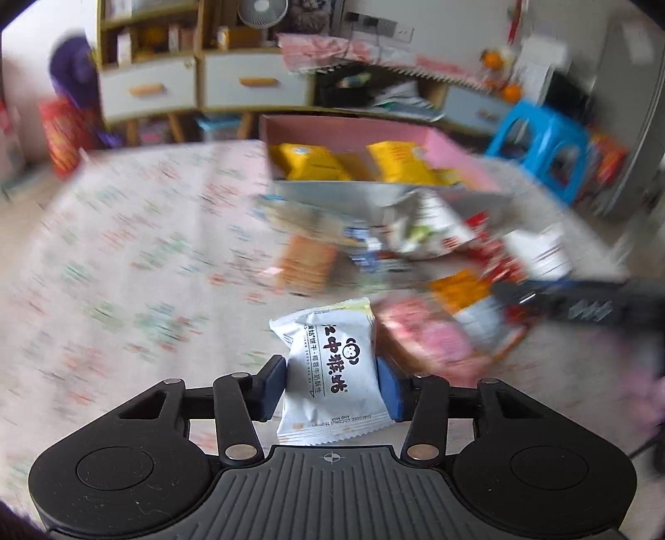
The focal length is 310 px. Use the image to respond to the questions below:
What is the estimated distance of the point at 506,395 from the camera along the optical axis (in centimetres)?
8.2

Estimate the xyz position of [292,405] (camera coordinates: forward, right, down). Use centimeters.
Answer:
(12.7, -1.8, 5.1)

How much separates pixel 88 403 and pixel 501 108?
1.570 m

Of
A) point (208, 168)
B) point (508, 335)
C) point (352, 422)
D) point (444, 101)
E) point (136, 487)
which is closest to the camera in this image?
point (136, 487)

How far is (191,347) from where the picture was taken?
0.577 ft

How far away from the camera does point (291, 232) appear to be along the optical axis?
0.217 meters

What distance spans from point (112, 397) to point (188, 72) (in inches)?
41.80

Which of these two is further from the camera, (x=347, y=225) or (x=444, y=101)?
(x=444, y=101)

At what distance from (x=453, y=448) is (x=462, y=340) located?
6.5cm

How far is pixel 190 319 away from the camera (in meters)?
0.190

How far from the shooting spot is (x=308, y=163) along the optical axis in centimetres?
25.9

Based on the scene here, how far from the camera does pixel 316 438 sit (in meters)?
0.120

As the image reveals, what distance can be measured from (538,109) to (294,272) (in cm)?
122.2

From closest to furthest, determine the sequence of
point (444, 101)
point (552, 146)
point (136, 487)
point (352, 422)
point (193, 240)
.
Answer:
point (136, 487), point (352, 422), point (193, 240), point (552, 146), point (444, 101)

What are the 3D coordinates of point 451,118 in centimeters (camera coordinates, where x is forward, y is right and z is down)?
(110.1, 50.0, -71.0)

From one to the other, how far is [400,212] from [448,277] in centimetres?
6.3

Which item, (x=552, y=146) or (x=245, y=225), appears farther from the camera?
(x=552, y=146)

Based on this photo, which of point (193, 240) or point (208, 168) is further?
point (208, 168)

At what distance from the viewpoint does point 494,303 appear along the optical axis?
21.1cm

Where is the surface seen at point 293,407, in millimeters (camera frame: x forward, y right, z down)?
(126, -17, 52)

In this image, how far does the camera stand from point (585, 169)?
2.944 feet

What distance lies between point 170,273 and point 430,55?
1508 millimetres

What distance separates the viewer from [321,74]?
0.895 m
